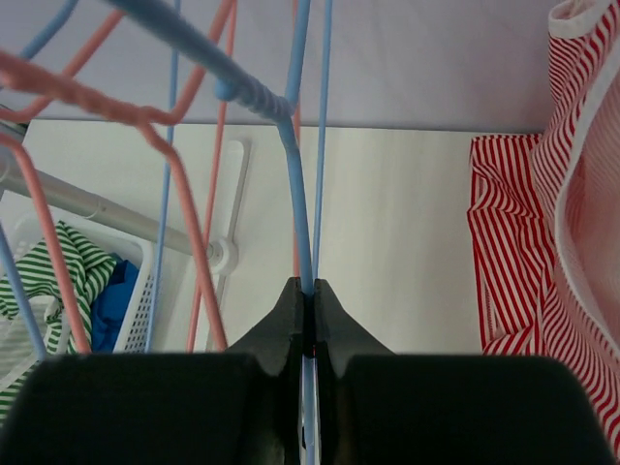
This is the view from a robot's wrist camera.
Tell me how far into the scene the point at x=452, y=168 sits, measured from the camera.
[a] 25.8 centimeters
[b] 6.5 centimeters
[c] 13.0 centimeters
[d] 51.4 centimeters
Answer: d
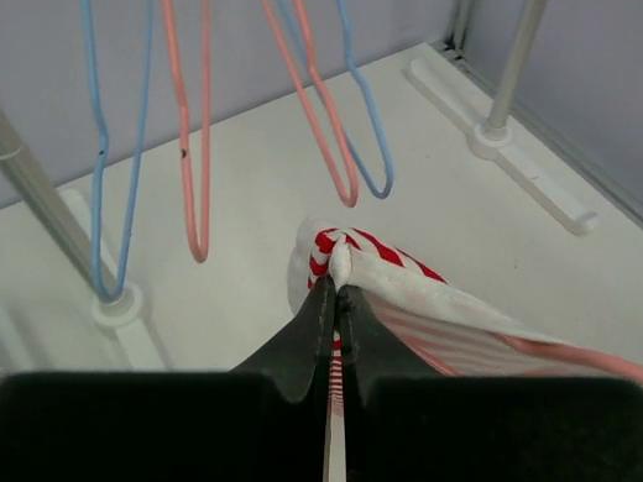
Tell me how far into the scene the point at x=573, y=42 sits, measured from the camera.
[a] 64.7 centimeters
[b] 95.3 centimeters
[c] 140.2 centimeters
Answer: a
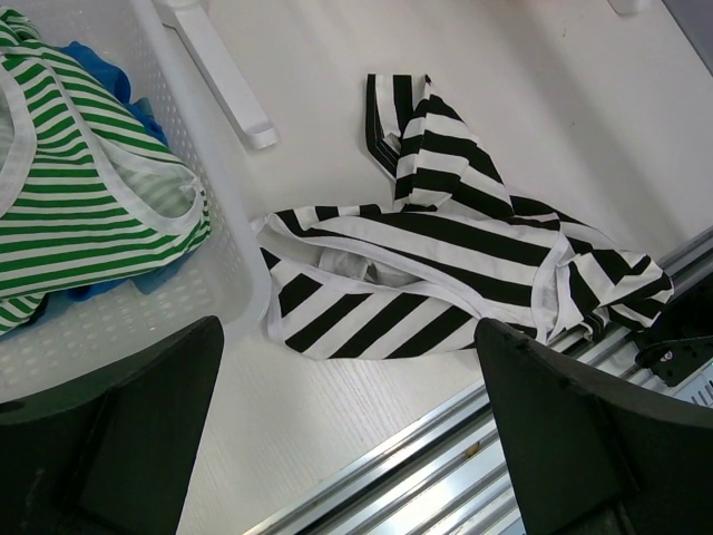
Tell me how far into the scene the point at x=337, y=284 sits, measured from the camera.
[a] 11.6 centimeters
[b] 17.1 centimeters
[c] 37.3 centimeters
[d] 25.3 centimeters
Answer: c
